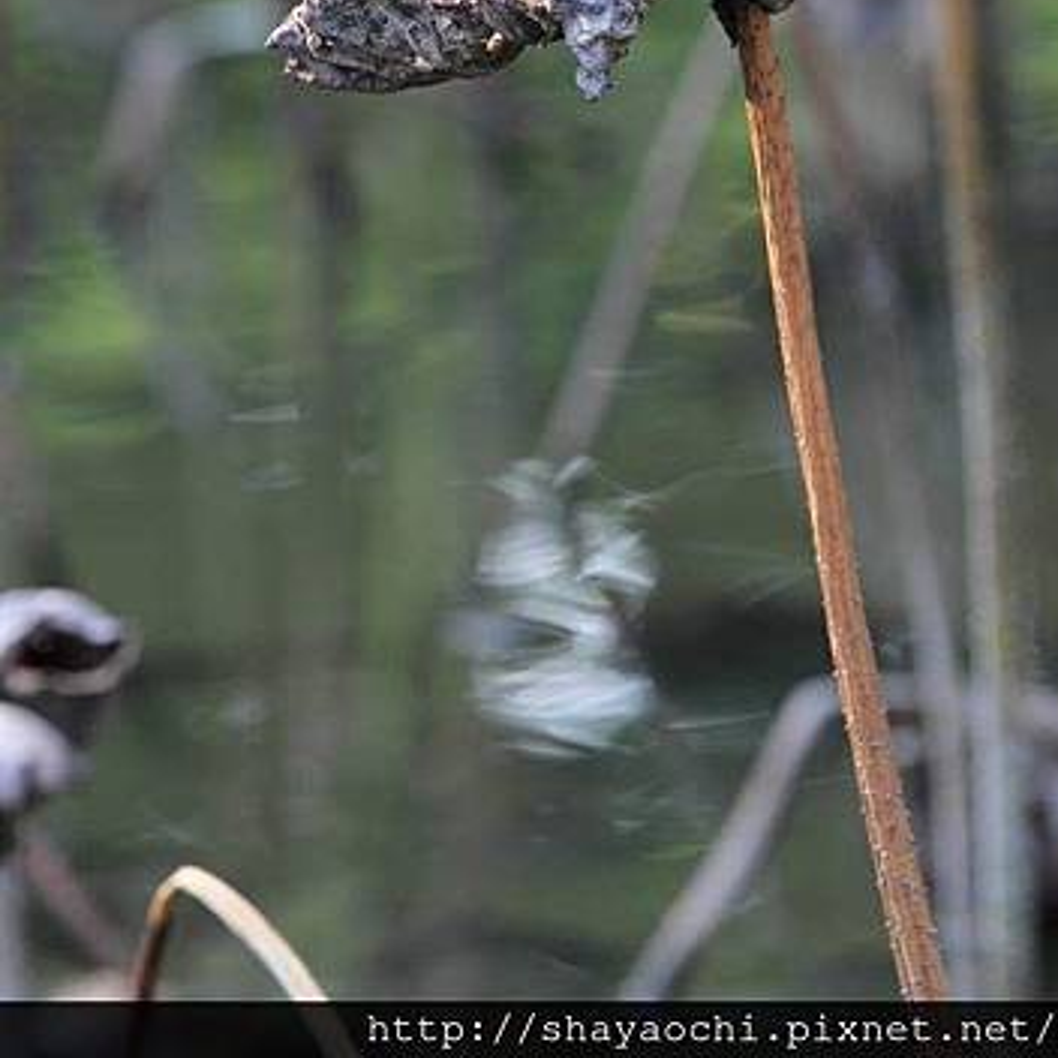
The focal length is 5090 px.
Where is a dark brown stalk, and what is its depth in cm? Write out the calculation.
Pixel: (831, 521)
Endpoints: (749, 7), (921, 999)
Apparent size = sqrt((921 - 749)^2 + (999 - 7)^2) = 1007 px
Actual size ≈ 26.5 cm
Distance = focal length * actual size / apparent size = 5090 * 26.5 / 1007 = 133.9 cm
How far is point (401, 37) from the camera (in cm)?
134.6
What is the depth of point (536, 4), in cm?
132.8
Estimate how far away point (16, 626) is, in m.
1.672
